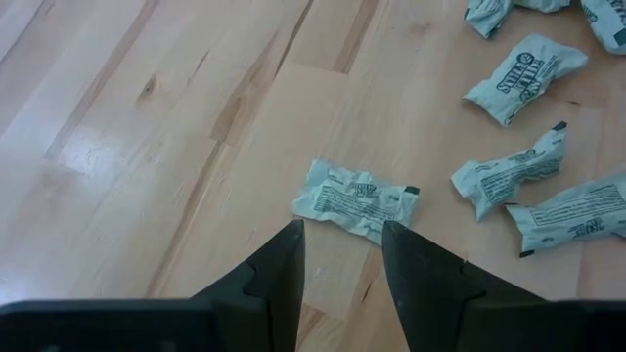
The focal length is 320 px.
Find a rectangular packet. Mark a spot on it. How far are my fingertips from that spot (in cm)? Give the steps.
Where the fingertips would meet: at (345, 234), depth ≈ 11.0 cm
Rectangular packet: at (346, 197), depth ≈ 16.0 cm
Ahead = object depth - fingertip depth = 16.0 - 11.0 = 5.0 cm
Right of the fingertips ≈ 0.5 cm
Down from the fingertips ≈ -1.0 cm
Total distance = √(ahead² + right² + down²) = √(5.0² + 0.5² + (-1.0)²) = 5.1 cm
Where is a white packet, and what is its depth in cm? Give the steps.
Location: (487, 181)
Opposite edges: (464, 197), (565, 135)
Apparent size = √((565 - 464)² + (197 - 135)²) = 119 px
Real size ≈ 5.1 cm
Depth = focal length · real size / apparent size = 320 · 5.1 / 119 = 13.7 cm
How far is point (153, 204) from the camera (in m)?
0.180
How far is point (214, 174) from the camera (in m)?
0.180
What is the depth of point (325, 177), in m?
0.168
